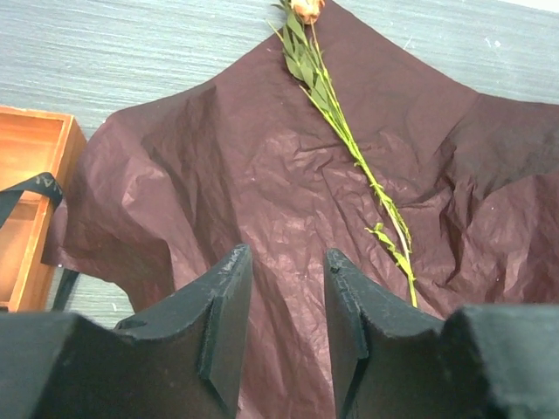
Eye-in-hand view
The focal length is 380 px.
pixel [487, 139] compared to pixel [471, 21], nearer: pixel [487, 139]
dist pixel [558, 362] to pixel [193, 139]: 0.37 meters
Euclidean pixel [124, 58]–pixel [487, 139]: 0.44 meters
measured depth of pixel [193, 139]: 0.38 meters
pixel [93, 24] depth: 0.46 meters
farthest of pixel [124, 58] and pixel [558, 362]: pixel [124, 58]
